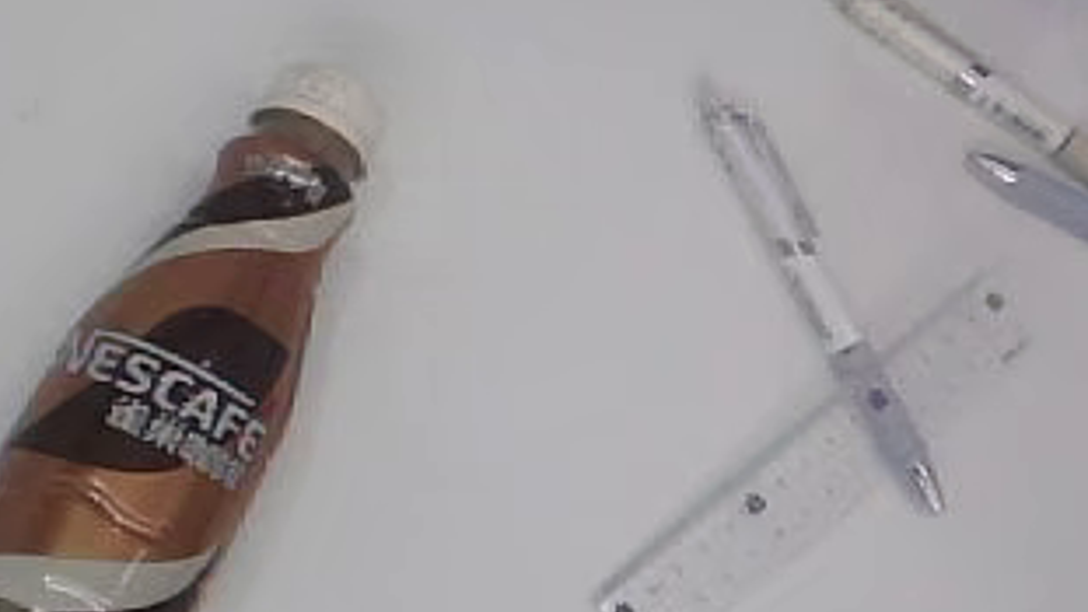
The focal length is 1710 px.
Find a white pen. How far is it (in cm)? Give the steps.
Position in the image: (746, 152)
Edges: (715, 93), (938, 513)
Span in pixels = √((938 − 715)² + (513 − 93)²) = 476 px
True span ≈ 14.3 cm
Distance = focal length × true span ÷ span in pixels = 1710 × 14.3 ÷ 476 = 51.4 cm
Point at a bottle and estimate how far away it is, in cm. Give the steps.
Position in the image: (85, 547)
Edges: (88, 311), (285, 419)
Span in pixels = √((285 − 88)² + (419 − 311)²) = 225 px
True span ≈ 5.3 cm
Distance = focal length × true span ÷ span in pixels = 1710 × 5.3 ÷ 225 = 40.3 cm
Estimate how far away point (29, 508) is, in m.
0.387
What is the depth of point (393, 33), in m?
0.506
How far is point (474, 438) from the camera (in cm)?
47.8
